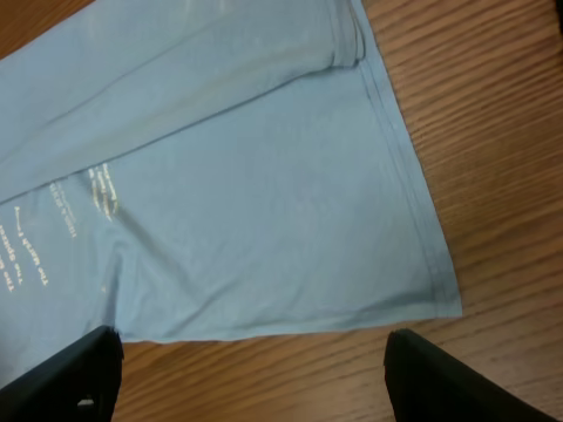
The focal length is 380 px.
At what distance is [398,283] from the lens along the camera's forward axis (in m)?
0.28

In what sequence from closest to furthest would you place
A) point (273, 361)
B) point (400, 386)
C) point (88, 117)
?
1. point (400, 386)
2. point (273, 361)
3. point (88, 117)

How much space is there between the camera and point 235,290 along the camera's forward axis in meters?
0.31

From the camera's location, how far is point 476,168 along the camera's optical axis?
25.7 cm

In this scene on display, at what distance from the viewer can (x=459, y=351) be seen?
0.891 feet

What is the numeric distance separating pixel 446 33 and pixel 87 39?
0.970 feet

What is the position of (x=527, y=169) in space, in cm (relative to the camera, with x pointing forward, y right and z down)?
(24.9, 15.3, -2.6)

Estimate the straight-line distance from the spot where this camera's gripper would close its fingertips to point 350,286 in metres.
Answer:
0.20

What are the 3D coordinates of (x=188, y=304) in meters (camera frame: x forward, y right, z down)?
(0.326, -0.082, 0.081)

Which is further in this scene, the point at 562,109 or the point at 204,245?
the point at 204,245

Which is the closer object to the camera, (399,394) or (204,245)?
(399,394)

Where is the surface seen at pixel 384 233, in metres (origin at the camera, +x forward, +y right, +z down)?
(0.277, 0.072, 0.016)

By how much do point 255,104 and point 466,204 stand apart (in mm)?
166

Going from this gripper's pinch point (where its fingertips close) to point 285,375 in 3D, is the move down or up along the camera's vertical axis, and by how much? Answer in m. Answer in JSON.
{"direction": "down", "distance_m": 0.099}

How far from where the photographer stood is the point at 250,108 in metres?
0.29

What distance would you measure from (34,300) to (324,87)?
0.36 meters

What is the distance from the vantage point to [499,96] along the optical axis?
24.9 cm

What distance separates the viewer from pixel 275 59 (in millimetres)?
286

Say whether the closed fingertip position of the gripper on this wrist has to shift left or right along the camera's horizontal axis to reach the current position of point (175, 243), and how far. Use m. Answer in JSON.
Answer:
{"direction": "left", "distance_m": 0.085}

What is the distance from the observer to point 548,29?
23.9 centimetres

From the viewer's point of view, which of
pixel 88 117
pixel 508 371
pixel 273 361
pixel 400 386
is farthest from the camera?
pixel 88 117

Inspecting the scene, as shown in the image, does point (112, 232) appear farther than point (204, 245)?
Yes

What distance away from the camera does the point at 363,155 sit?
0.903 feet

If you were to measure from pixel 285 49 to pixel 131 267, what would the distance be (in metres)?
0.23

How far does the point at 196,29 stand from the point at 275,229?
173 millimetres

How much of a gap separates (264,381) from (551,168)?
25.6 centimetres

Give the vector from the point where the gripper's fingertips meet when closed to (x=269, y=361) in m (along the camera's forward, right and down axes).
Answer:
(0.218, -0.003, 0.089)
